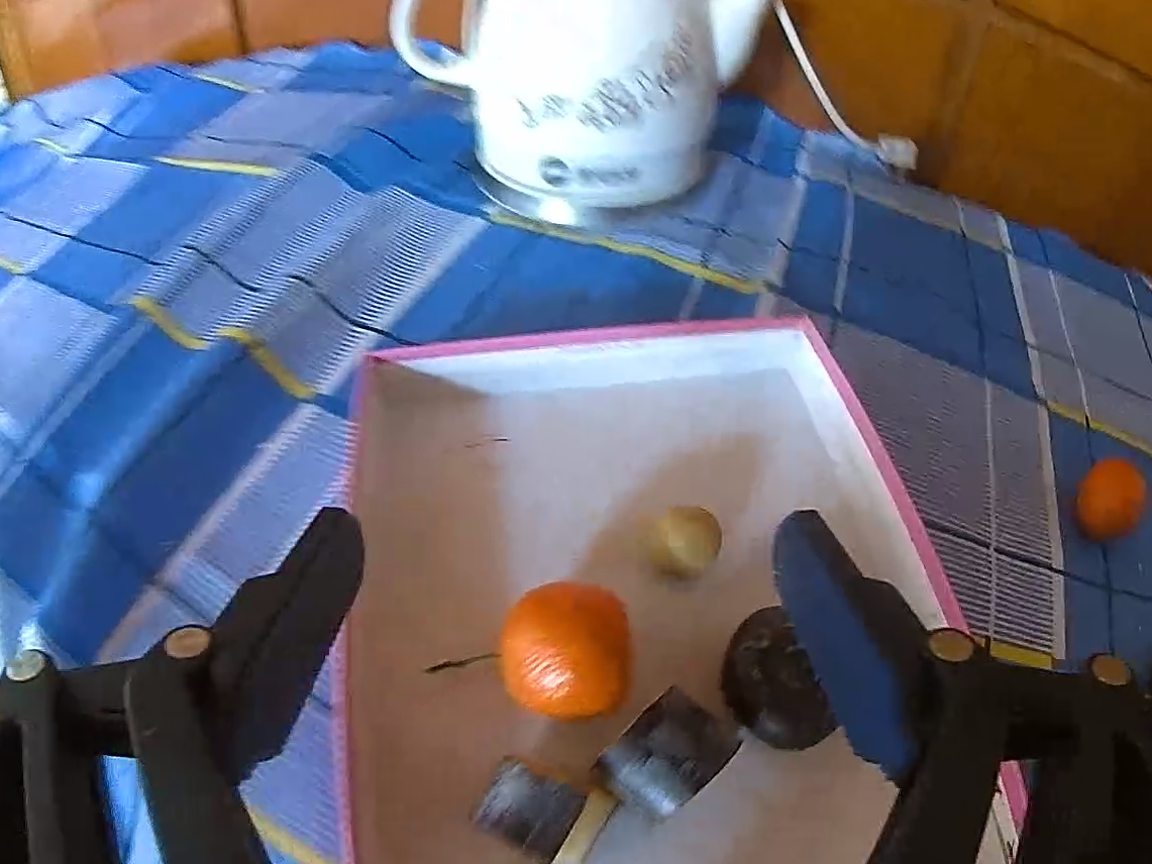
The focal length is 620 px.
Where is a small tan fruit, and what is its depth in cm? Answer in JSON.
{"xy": [685, 538], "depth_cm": 19.7}
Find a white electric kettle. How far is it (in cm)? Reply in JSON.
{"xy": [592, 65], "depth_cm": 29.8}
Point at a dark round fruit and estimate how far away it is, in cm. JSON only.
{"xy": [769, 672], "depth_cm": 15.5}
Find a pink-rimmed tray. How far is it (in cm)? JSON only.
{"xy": [862, 441], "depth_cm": 21.4}
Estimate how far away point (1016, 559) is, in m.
0.20
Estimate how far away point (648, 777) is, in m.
0.13
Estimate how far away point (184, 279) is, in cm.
29.9
